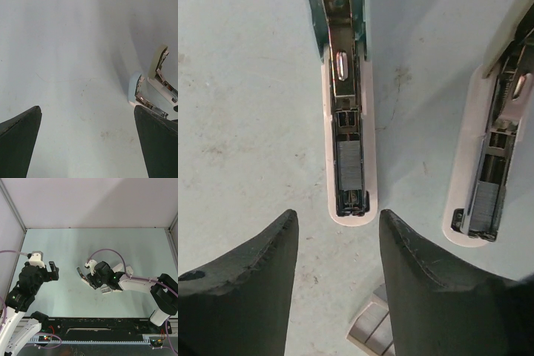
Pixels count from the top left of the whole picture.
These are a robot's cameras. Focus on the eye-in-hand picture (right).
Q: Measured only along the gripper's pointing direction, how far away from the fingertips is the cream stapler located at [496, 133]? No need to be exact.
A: I'd say 4 centimeters.
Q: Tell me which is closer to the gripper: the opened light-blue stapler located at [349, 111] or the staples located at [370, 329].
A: I'd say the opened light-blue stapler.
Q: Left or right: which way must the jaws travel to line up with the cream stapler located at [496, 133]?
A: Right, as far as I can tell.
